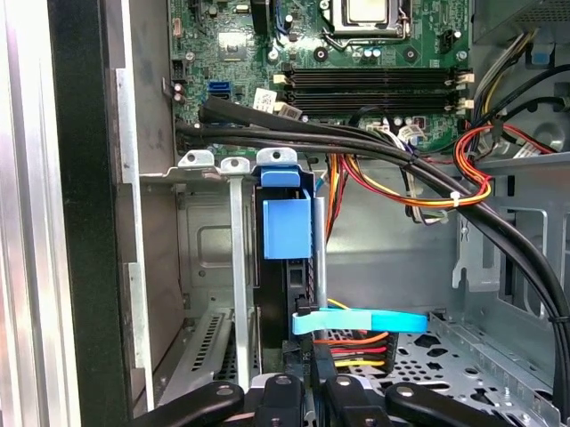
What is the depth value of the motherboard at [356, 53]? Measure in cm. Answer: Around 28.8 cm.
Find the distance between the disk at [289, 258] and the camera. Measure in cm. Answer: Around 15.7 cm.
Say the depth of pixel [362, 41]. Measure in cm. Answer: Around 28.6 cm.
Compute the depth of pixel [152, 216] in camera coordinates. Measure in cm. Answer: Around 23.4 cm.
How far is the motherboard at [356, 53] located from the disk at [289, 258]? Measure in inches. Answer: Around 8.2 in.
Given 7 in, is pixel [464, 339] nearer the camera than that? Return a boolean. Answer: False
